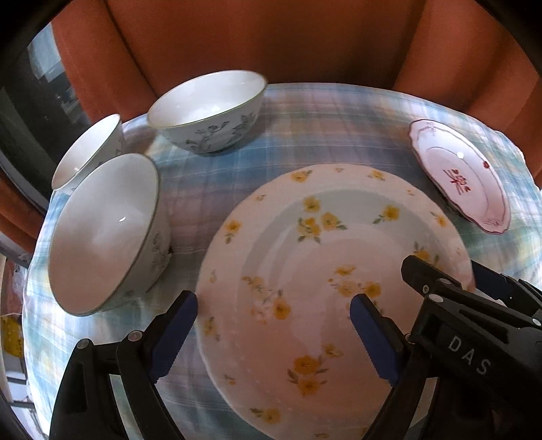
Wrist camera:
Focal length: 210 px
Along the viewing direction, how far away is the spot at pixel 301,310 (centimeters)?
13.4 cm

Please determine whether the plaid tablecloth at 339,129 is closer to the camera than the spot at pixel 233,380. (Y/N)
N

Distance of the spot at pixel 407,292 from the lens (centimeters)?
13.3 cm

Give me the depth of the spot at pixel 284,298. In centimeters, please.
13.5 cm

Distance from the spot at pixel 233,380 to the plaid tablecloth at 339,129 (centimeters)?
26.8 cm

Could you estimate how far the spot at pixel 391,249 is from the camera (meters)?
0.143 m

